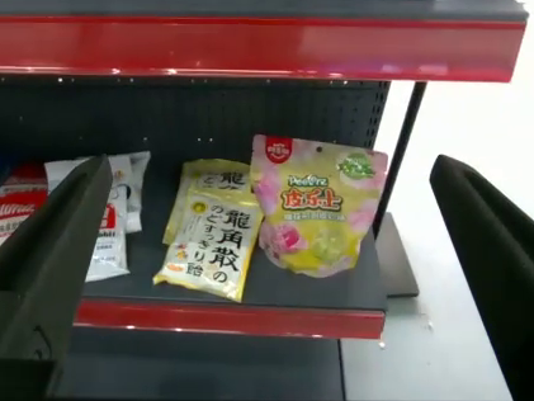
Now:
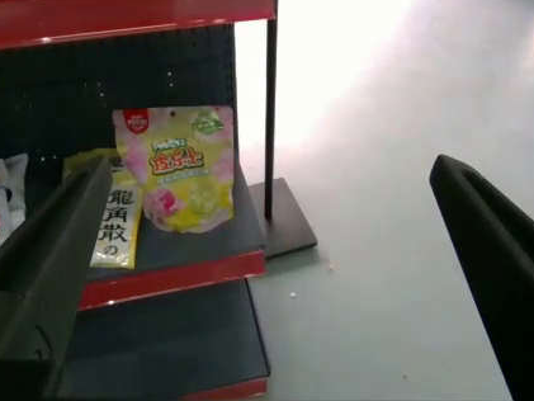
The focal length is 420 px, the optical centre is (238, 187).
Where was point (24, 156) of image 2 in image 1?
[147, 154]
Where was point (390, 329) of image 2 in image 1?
out of view
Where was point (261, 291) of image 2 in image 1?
hidden
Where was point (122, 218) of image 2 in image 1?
[236, 244]
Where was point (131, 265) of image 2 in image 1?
[238, 298]
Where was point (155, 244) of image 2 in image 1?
[264, 279]
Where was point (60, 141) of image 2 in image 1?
[184, 145]
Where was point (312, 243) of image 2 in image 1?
[413, 293]
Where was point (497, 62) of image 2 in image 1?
out of view
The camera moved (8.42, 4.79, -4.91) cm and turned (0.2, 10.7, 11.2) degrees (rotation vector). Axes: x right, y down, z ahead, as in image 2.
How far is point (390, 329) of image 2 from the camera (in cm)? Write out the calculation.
In image 1: out of view, so can't triangulate
Depth ≈ 113.2 cm
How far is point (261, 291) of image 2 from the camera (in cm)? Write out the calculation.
In image 1: hidden, so can't triangulate
Depth ≈ 120.0 cm
